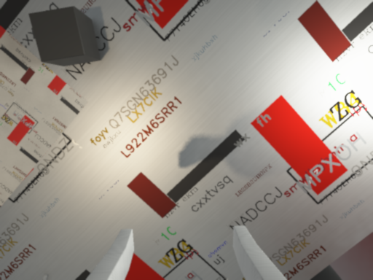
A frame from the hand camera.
So how far away from us is the block in this picture? Use inches. Answer in JSON.
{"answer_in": 7.1}
Estimate the sideways and vertical offset of the block from the gripper's line of sight. Use inches. Answer in JSON. Count right and up as positive.
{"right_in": -3.5, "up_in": 4.9}
